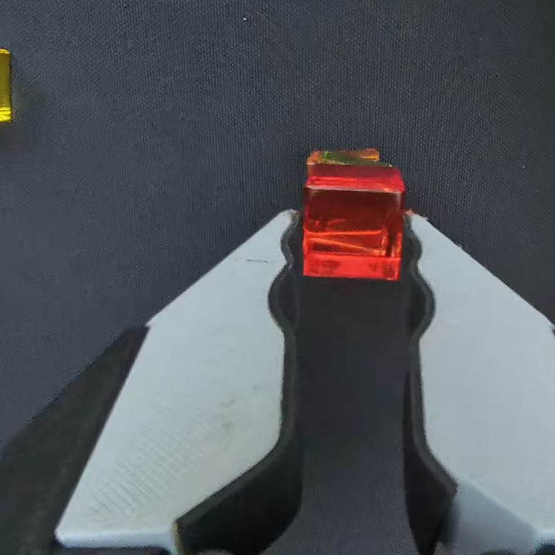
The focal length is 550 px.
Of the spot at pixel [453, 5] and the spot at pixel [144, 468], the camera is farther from the spot at pixel [453, 5].
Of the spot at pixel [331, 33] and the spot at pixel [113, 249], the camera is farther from the spot at pixel [113, 249].
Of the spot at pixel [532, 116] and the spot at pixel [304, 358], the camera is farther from the spot at pixel [304, 358].
